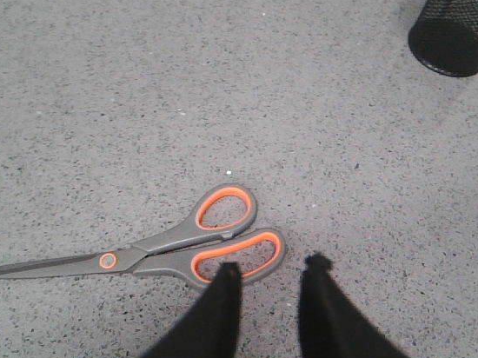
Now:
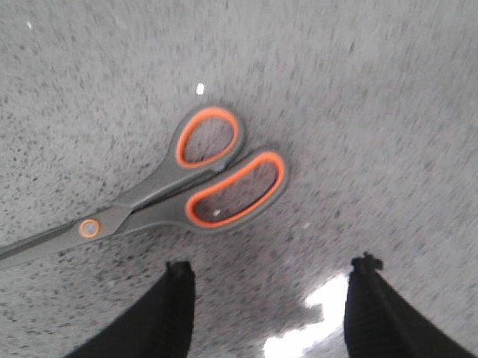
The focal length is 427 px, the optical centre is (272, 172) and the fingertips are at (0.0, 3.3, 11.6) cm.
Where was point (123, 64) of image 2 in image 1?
[175, 142]
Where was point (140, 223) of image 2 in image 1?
[150, 267]
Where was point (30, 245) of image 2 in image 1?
[55, 264]
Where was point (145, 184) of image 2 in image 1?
[164, 235]
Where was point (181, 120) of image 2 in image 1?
[207, 191]
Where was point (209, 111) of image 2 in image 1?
[231, 189]
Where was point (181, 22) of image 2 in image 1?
[226, 121]
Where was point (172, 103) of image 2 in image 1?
[204, 178]
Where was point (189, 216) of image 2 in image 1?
[192, 270]
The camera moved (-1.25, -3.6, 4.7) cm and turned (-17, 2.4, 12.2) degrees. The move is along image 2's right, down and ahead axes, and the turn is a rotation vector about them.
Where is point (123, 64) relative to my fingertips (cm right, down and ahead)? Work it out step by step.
Match in image 1: (175, 142)
Lens distortion: small
Without the rotation = (175, 142) rotated by (17, -2.4, -12.2) degrees = (131, 33)
Parallax in y = 33 - 64 = -31 px
Pixels from centre = 33 - 172 = -139 px
Depth = (focal length * move down - pixels from centre * move ahead) / parallax = (427 * (-3.6) - (-139) * 4.7) / (-31) = (-1537.2 - (-653.3)) / (-31) = -883.9 / (-31) = 28.5 cm
Right of the camera ≈ -9.9 cm
Down from the camera ≈ -7.1 cm
Offset = (right, down, depth) - fingertips = (-9.9, -7.1, 28.5) - (0.0, 3.3, 11.6) = (-9.9, -10.4, 16.9) cm
Between the fingers? no
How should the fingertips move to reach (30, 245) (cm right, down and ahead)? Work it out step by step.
Match in image 1: (55, 264)
Lens distortion: small
Without the rotation = (55, 264) rotated by (17, -2.4, -12.2) degrees = (51, 182)
Parallax in y = 182 - 245 = -63 px
Pixels from centre = 182 - 172 = 10 px
Depth = (focal length * move down - pixels from centre * move ahead) / parallax = (427 * (-3.6) - 10 * 4.7) / (-63) = (-1537.2 - 47) / (-63) = -1584.2 / (-63) = 25.1 cm
Right of the camera ≈ -14.0 cm
Down from the camera ≈ 4.3 cm
Offset = (right, down, depth) - fingertips = (-14.0, 4.3, 25.1) - (0.0, 3.3, 11.6) = (-14.0, 1.0, 13.5) cm
Between the fingers? no
